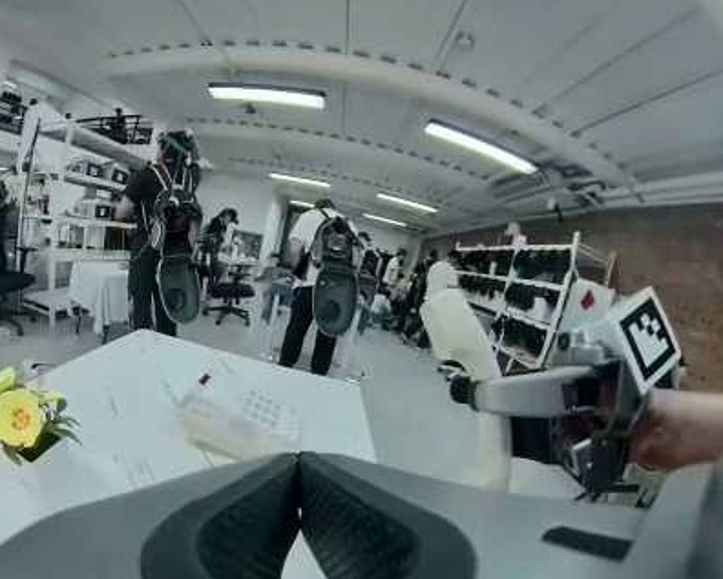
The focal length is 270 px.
Operator: Measured from the camera, is point (523, 364) farther than point (528, 273)?
Robot: no
Operator: i need the depth for point (428, 139)
Robot: about 11.8 feet
Operator: Distance of point (462, 123) from the lens?
Robot: about 9.6 feet
Operator: What's nearer the camera in this picture, point (263, 167) or point (408, 132)?
Robot: point (408, 132)
Operator: Tell me the distance from the camera to point (378, 336).
Robot: about 15.3 feet
